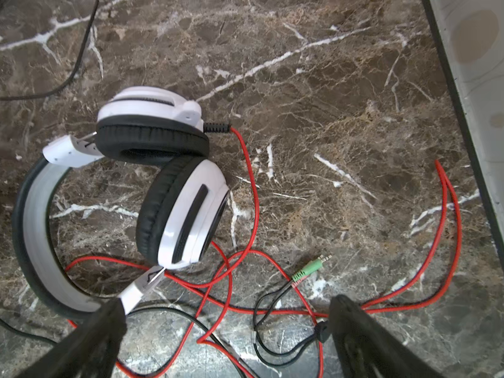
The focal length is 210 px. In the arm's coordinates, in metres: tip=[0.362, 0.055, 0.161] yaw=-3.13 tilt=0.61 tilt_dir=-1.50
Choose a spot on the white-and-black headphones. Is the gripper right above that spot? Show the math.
White-and-black headphones: pixel (150, 125)
Going straight down, the gripper lands at: (232, 252)
Error right in the image ≈ -0.060 m
Error up in the image ≈ 0.104 m
Image right, in the arm's axes = (cos(yaw), sin(yaw)) = (cos(-3.13), sin(-3.13)) = (-1.000, -0.012)
Image up, in the arm's axes = (-sin(yaw), cos(yaw)) = (0.012, -1.000)
Move = error right · image right + error up · image up = -0.060 · (-1.000, -0.012) + 0.104 · (0.012, -1.000) = (0.061, -0.103) m
Goal = tip + move = (0.362, 0.055) + (0.061, -0.103) = (0.423, -0.048) m
Length of the move = √(0.061² + (-0.103)²) = 0.120 m
Lined up (within 0.02 m)? 0.120 ≥ 0.02, so no
